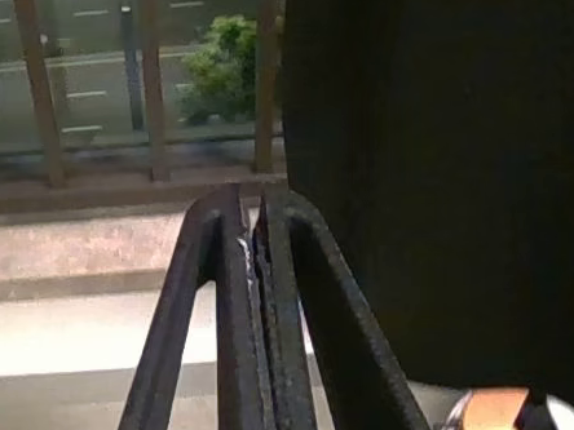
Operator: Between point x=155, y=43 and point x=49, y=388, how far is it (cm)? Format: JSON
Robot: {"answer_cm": 50.0}
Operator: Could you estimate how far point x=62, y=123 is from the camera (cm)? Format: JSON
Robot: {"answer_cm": 98.9}
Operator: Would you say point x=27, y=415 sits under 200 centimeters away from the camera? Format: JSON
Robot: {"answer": true}
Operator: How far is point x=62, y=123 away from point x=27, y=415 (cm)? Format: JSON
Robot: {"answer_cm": 41.9}
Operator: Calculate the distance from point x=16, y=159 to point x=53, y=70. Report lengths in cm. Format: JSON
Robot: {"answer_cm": 13.8}
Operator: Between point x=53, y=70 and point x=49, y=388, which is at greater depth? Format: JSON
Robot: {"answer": "point x=49, y=388"}
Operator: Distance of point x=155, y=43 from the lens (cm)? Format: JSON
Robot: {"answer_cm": 91.5}
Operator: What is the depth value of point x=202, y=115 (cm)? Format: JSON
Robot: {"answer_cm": 101.7}
